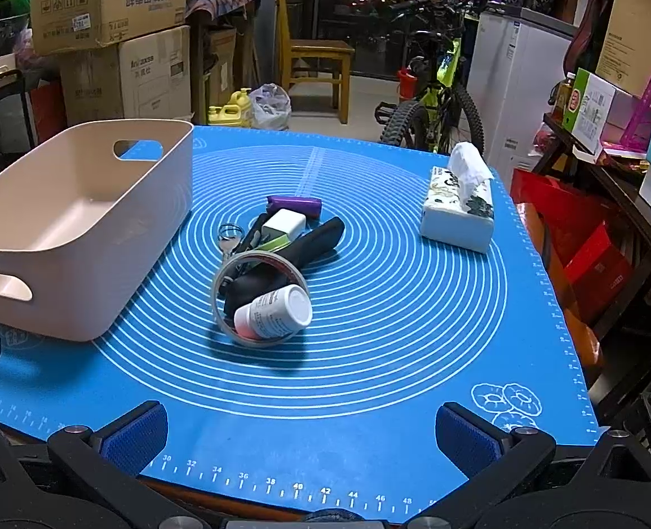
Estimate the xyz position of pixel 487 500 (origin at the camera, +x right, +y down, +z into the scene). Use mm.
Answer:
(29, 41, 62)

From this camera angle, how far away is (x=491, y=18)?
155.2 cm

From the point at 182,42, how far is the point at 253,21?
0.786 meters

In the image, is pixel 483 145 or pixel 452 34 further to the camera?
pixel 483 145

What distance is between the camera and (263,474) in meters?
0.271

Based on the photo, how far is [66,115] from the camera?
1089 mm

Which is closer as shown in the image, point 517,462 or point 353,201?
point 517,462

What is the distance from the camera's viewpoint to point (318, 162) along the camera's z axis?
69.8 cm

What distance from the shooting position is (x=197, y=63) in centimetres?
137.4

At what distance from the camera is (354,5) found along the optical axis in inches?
111.40

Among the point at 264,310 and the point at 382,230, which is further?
the point at 382,230

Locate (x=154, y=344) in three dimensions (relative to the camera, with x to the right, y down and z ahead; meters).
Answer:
(-0.156, 0.071, 0.359)

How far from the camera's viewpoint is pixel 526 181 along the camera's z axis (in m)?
1.208

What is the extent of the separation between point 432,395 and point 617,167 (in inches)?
36.92

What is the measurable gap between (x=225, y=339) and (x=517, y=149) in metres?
1.564

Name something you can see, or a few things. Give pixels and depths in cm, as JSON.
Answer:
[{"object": "empty beige bin", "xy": [68, 274], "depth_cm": 28.9}, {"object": "tape roll", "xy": [220, 302], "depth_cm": 37.7}, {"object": "white pill bottle", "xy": [275, 315], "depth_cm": 33.5}, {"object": "tissue pack", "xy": [460, 209], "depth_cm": 50.4}, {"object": "blue mat", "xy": [395, 364], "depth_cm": 36.7}, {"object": "white block", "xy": [285, 225], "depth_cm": 49.4}]

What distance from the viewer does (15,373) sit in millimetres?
308

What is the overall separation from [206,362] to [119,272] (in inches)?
4.58
